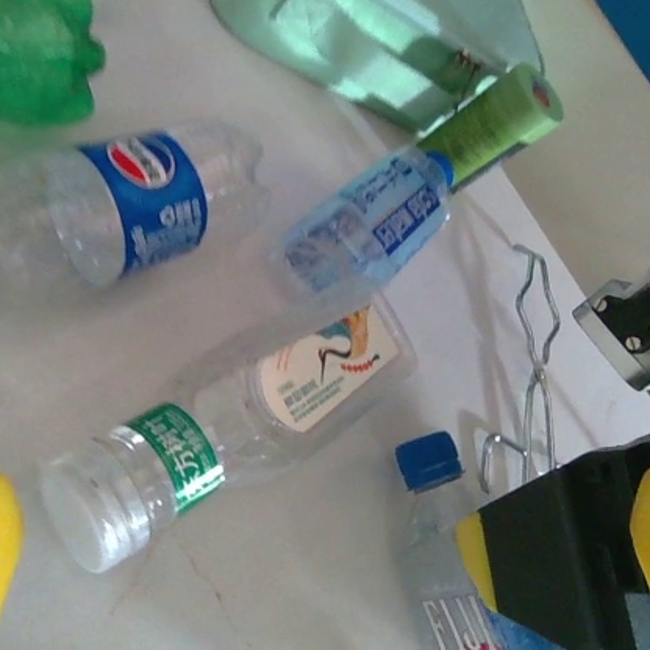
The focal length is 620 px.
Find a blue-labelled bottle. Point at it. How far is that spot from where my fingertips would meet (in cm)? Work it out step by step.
Where the fingertips would meet: pixel (325, 502), depth: about 9.4 cm
Blue-labelled bottle: pixel (58, 221), depth: about 21.6 cm
Ahead = object depth - fingertip depth = 21.6 - 9.4 = 12.2 cm
Right of the fingertips: about -9.2 cm
Down from the fingertips: about -5.4 cm
Straight-line distance = sqrt(ahead^2 + right^2 + down^2) = sqrt(12.2^2 + (-9.2)^2 + (-5.4)^2) = 16.2 cm
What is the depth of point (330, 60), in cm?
41.9
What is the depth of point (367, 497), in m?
0.31
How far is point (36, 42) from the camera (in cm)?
23.7
